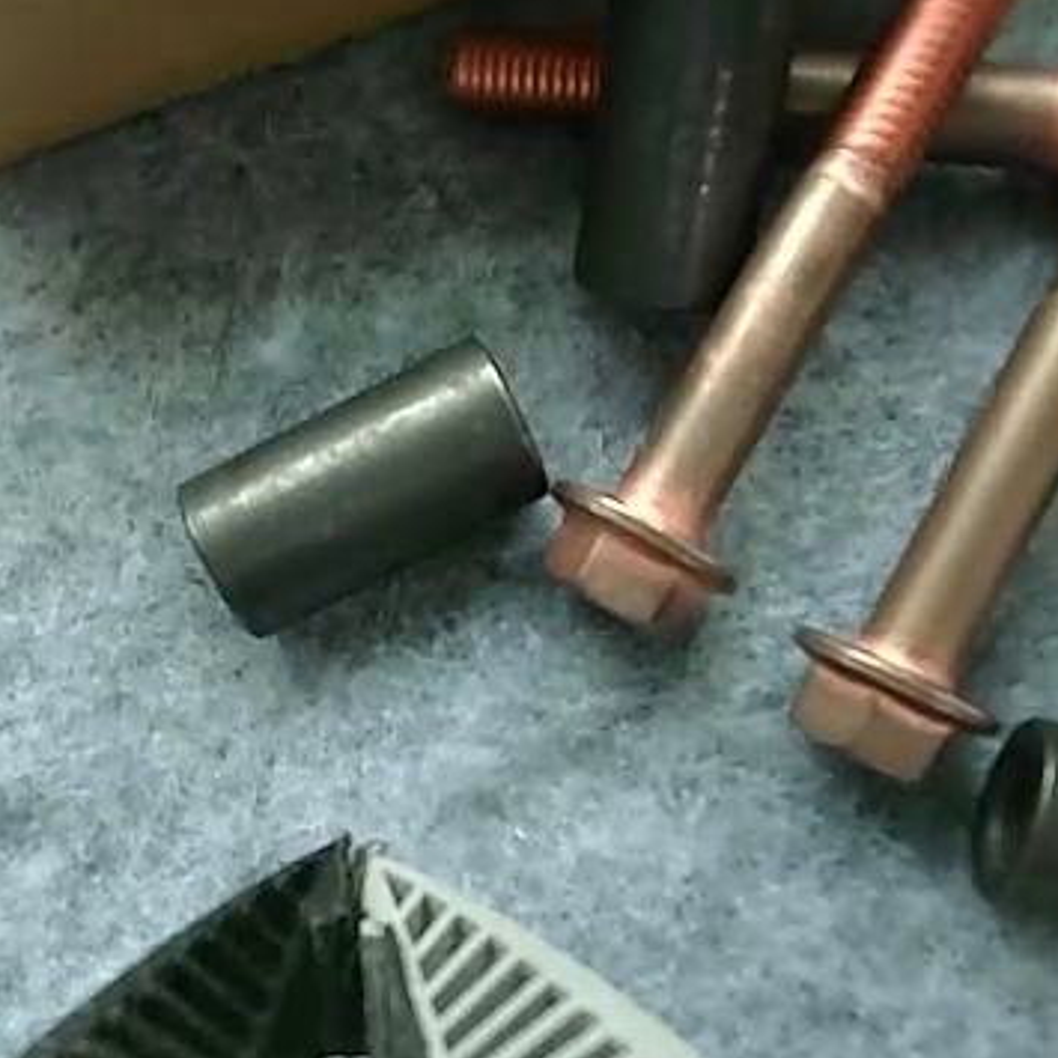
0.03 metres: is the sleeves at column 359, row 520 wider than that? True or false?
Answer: False.
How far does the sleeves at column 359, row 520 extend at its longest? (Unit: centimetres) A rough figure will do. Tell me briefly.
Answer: Physically, the sleeves at column 359, row 520 is about 3 centimetres in length.
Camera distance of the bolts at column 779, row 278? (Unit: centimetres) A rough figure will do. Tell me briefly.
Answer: The range from the camera to the bolts at column 779, row 278 is 13 centimetres.
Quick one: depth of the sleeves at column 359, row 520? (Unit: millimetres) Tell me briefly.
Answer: The distance between the lens and the sleeves at column 359, row 520 is 130 millimetres.
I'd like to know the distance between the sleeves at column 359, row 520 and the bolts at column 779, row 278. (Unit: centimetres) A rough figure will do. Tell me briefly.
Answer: The sleeves at column 359, row 520 and the bolts at column 779, row 278 are 5 centimetres apart.
